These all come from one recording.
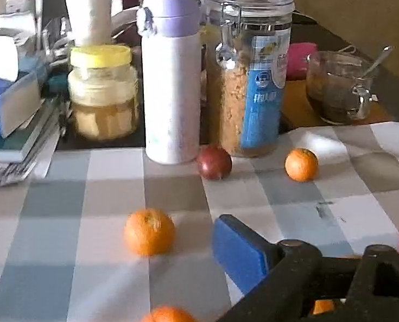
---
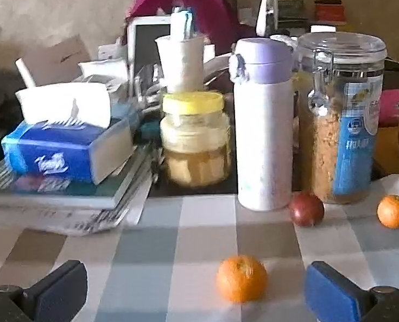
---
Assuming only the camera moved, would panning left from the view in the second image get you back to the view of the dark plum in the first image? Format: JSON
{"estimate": "no"}
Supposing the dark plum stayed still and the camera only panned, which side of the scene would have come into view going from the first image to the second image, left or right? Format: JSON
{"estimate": "left"}
